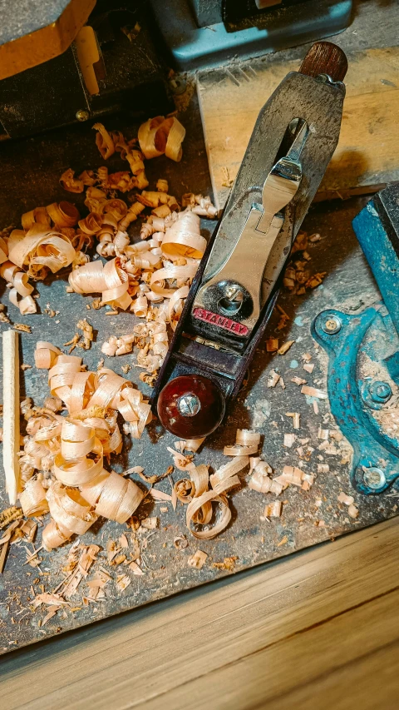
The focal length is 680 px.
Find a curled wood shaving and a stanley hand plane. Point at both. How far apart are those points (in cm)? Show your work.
Curled wood shaving: at (66, 515), depth ≈ 38.1 cm
Stanley hand plane: at (252, 245), depth ≈ 34.4 cm
Difference across the image ≈ 17.7 cm
Depth difference = 38.1 - 34.4 = 3.7 cm
Total distance = √(difference across the image² + depth difference²) = √(17.7² + 3.7²) = 18.1 cm
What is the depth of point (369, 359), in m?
0.39
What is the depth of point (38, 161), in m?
0.44
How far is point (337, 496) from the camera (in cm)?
39.9
